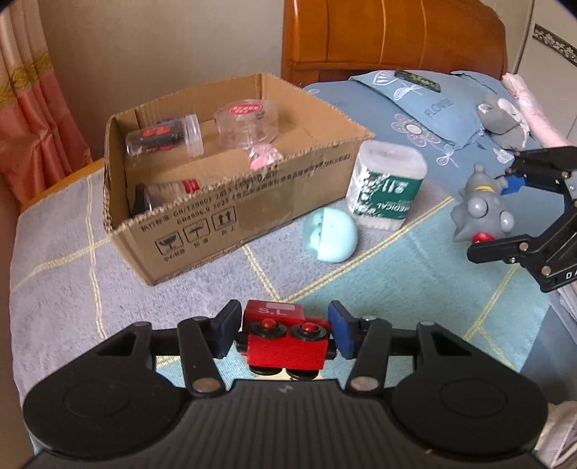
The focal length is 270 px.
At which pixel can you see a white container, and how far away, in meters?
(386,191), 0.227 meters

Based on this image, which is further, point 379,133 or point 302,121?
point 379,133

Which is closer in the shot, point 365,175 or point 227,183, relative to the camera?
point 227,183

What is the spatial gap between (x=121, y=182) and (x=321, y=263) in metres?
0.234

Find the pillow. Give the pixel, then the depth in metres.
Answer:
(426,105), 0.632 metres

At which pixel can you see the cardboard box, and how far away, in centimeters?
(231, 202), 20.4 centimeters

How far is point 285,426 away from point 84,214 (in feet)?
1.120

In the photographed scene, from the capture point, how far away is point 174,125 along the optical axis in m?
0.314

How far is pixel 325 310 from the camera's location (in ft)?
0.710

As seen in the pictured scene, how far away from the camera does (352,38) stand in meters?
0.686

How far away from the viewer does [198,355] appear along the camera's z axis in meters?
0.071

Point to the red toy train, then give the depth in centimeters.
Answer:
(285, 337), 12.5 centimeters

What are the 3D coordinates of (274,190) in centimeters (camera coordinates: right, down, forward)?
(-0.9, -4.3, 22.2)

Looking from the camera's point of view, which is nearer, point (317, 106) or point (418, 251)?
point (418, 251)

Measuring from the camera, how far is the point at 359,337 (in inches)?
3.95

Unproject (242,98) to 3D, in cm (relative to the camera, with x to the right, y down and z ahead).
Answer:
(-7.0, -23.3, 38.6)

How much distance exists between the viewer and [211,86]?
0.344 m

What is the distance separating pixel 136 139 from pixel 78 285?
0.573ft

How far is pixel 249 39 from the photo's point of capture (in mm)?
729

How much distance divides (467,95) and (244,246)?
100.3 centimetres

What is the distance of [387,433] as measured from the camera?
0.043 metres
